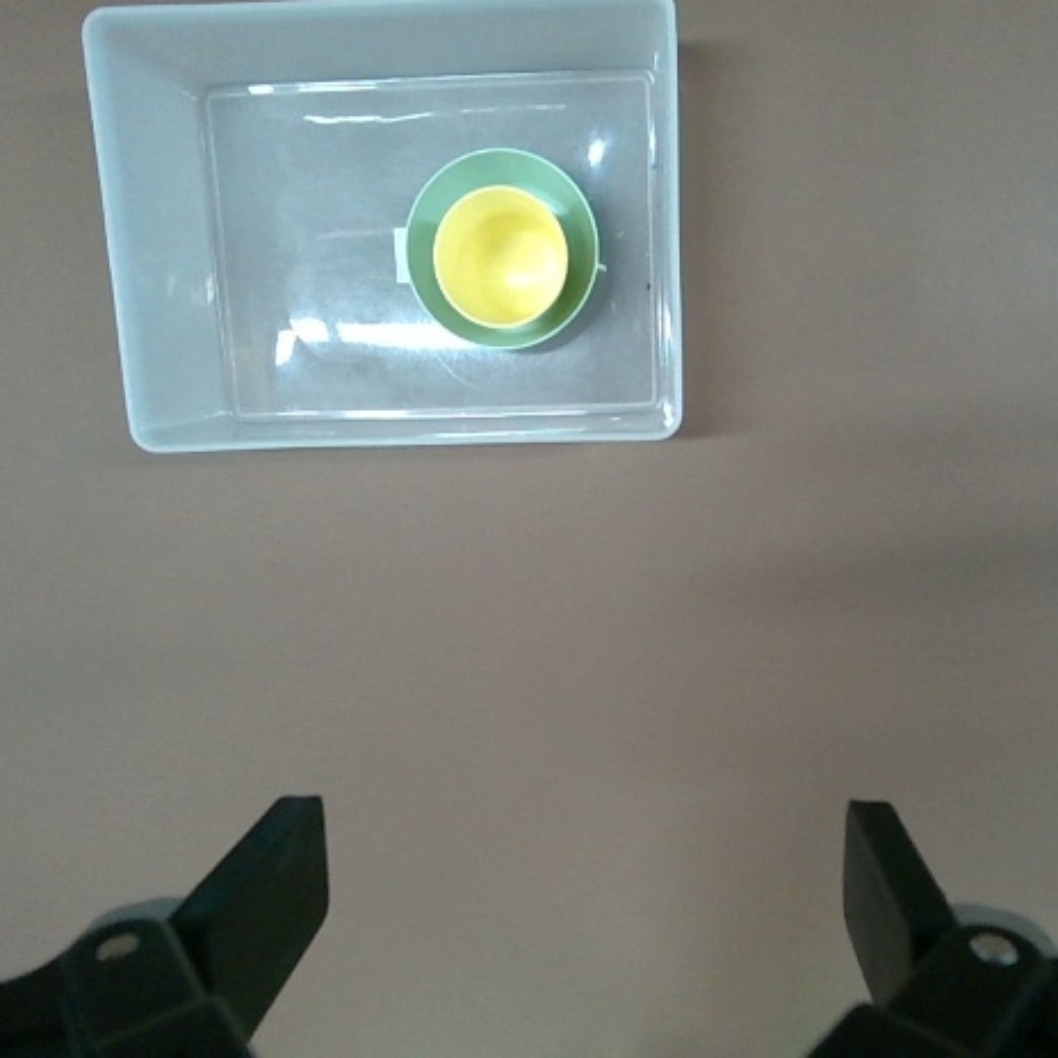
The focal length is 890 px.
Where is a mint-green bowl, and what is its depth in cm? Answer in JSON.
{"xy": [525, 169], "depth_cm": 54.3}
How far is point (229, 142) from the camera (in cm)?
57.4
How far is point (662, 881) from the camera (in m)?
0.66
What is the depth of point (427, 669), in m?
0.63
